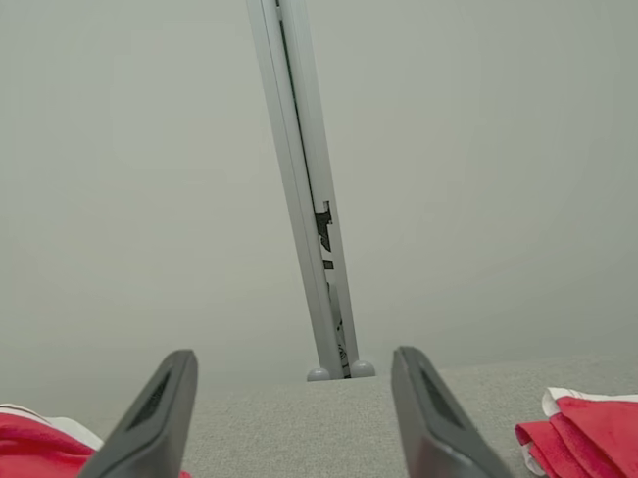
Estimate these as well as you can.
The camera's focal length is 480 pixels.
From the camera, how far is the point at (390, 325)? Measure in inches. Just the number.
29.0
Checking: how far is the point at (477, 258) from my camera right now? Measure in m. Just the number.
0.700
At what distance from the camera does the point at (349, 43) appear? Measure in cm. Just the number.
66.2
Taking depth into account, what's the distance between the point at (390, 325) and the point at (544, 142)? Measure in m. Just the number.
0.317
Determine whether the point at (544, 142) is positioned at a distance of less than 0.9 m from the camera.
Yes.
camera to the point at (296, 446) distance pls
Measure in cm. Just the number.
34.6
